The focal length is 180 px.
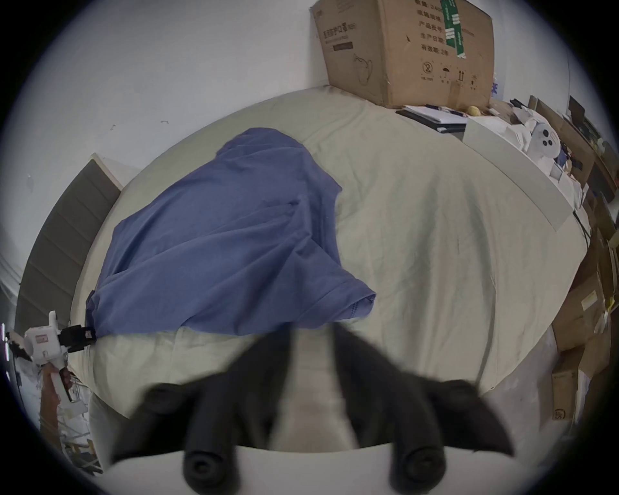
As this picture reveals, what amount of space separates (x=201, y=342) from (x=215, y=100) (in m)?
1.10

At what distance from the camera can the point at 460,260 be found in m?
0.15

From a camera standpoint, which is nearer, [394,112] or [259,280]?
[259,280]

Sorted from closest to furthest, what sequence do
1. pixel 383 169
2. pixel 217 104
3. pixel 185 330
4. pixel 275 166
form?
pixel 185 330
pixel 383 169
pixel 275 166
pixel 217 104

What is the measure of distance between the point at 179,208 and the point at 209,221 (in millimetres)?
82

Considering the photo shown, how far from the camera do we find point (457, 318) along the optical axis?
122 mm

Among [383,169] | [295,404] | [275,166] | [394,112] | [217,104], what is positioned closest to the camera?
[295,404]

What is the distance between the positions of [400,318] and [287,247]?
0.12 meters

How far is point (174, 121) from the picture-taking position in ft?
2.25

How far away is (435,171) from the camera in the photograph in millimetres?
224

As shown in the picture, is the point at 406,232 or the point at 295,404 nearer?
the point at 295,404

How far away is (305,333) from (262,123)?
0.58m

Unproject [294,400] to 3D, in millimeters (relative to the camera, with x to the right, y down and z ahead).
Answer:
(-12, 126, 118)

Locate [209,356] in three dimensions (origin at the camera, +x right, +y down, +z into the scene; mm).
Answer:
(-103, 113, 151)

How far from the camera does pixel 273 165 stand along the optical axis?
0.921 ft

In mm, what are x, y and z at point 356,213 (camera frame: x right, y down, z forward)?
(55, -41, 208)

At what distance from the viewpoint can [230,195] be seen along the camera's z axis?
24.9 cm

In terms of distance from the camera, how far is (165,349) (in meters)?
0.16

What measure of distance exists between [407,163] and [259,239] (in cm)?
24.6

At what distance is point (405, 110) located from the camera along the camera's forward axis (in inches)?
14.71

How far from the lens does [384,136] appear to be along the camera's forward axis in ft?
0.98

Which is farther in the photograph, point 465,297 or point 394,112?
point 394,112

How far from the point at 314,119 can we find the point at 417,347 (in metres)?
0.51
